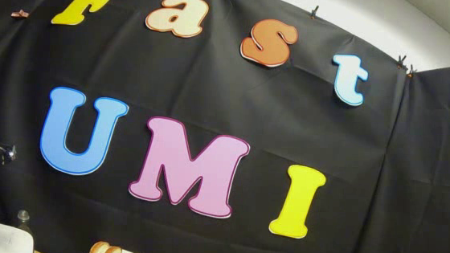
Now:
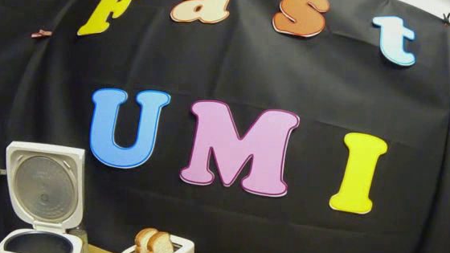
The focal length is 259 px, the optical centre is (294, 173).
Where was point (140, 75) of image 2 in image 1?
[102, 80]
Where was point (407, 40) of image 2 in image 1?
[359, 80]
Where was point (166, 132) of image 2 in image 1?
[120, 143]
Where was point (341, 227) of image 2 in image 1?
[278, 250]
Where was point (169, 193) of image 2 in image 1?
[115, 205]
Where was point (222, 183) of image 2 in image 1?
[170, 201]
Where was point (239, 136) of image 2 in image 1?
[191, 158]
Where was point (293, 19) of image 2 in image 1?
[261, 47]
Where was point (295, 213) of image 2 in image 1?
[236, 234]
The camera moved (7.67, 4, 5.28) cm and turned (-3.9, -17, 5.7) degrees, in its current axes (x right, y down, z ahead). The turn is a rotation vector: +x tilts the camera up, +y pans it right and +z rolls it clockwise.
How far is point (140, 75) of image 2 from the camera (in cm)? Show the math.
Same point in image 1: (102, 80)
Lens distortion: too large to triangulate
Depth by eye ≈ 75.2 cm
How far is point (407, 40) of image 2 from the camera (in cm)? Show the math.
Same point in image 1: (359, 80)
Lens distortion: too large to triangulate
Depth by eye ≈ 88.9 cm
